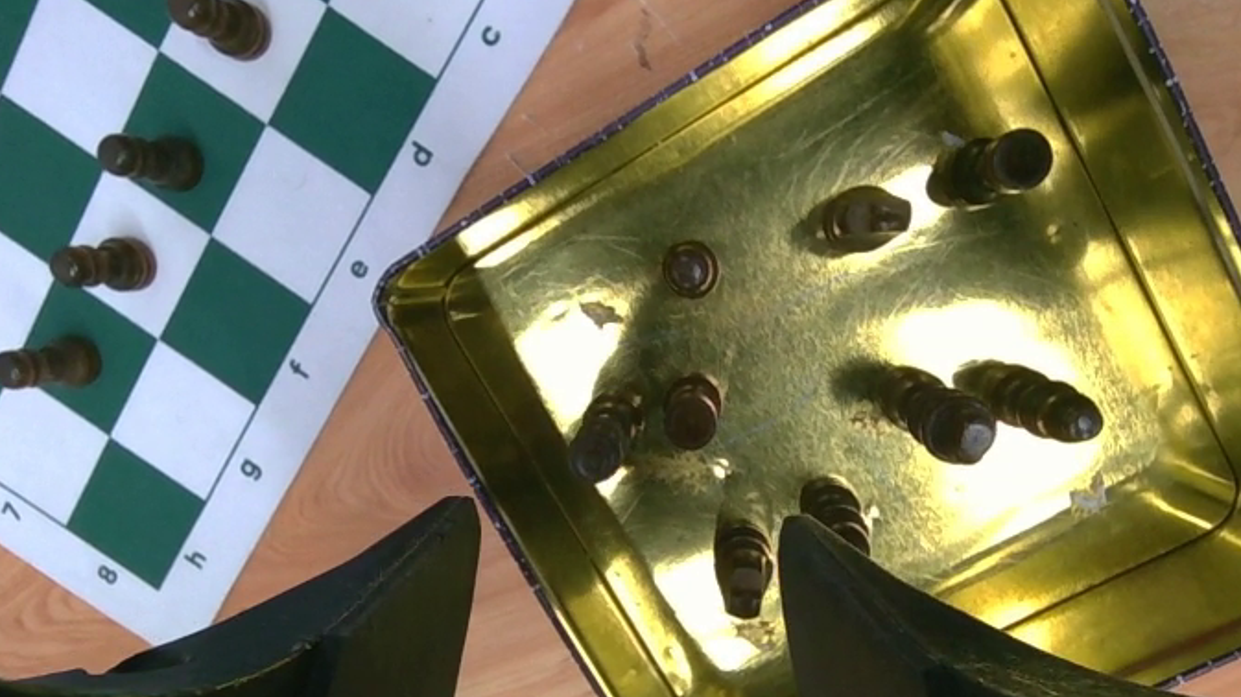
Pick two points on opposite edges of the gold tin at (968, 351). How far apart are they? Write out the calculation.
Physical span ~ 17.0 cm
Opposite edges: (517, 556), (1240, 229)
Apparent span = sqrt((1240 - 517)**2 + (556 - 229)**2) = 794 px
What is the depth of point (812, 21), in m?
0.167
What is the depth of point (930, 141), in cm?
20.7
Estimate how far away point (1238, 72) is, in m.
0.201
